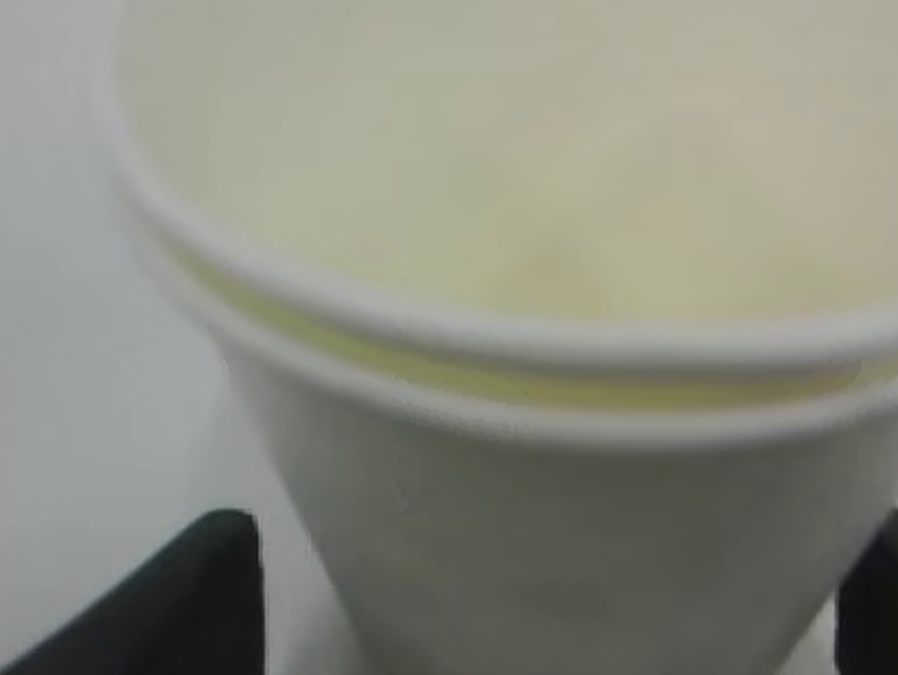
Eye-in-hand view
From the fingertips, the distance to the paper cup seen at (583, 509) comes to 5 cm.
